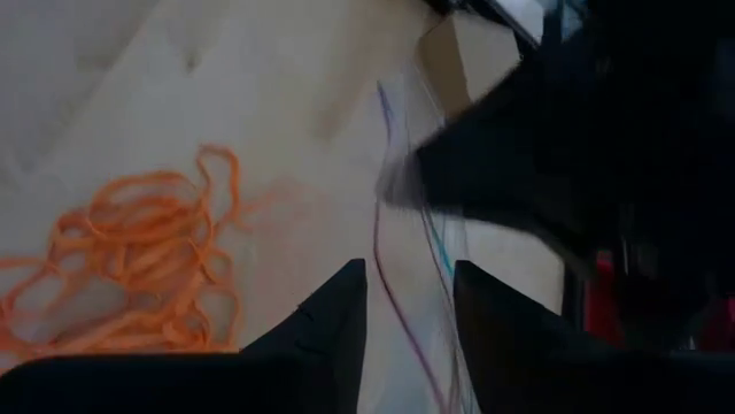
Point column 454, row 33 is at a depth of 381 millimeters.
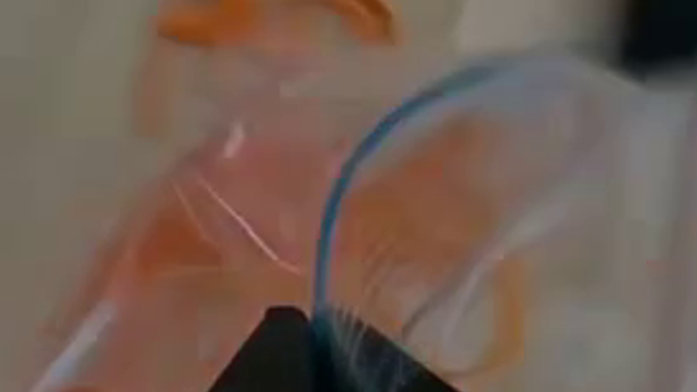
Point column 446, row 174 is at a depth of 303 millimeters.
